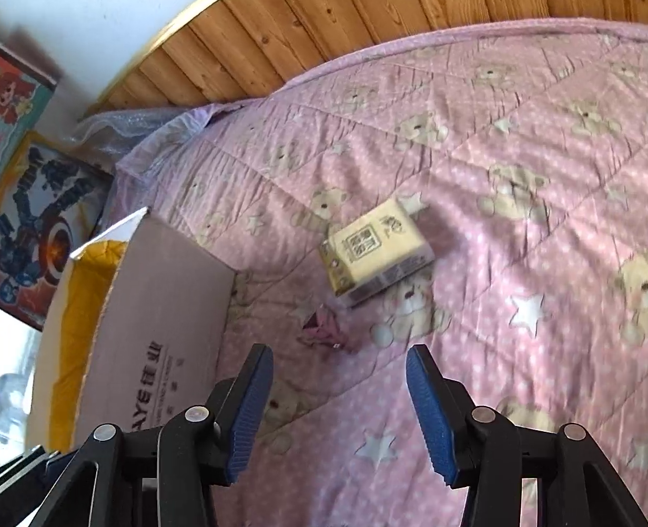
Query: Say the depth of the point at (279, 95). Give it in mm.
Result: 511 mm
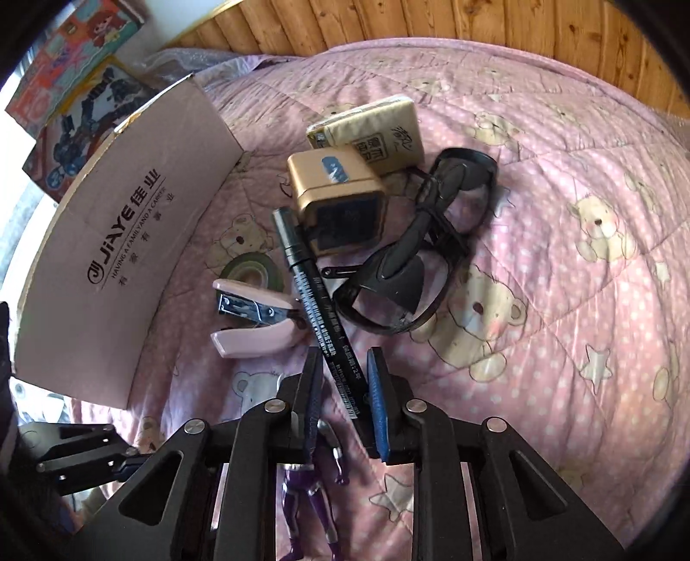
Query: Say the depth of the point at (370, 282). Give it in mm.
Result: 129 mm
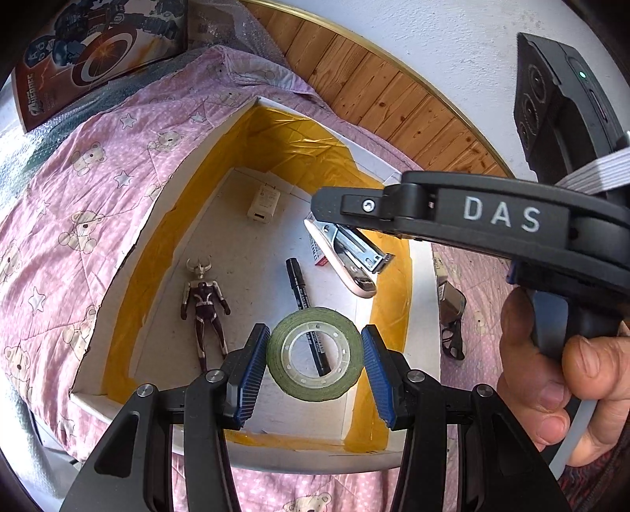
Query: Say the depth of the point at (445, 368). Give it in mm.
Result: 332 mm
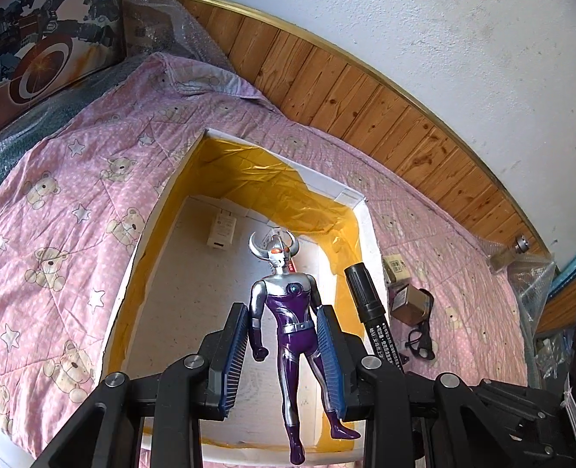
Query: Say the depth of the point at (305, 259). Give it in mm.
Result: 397 mm
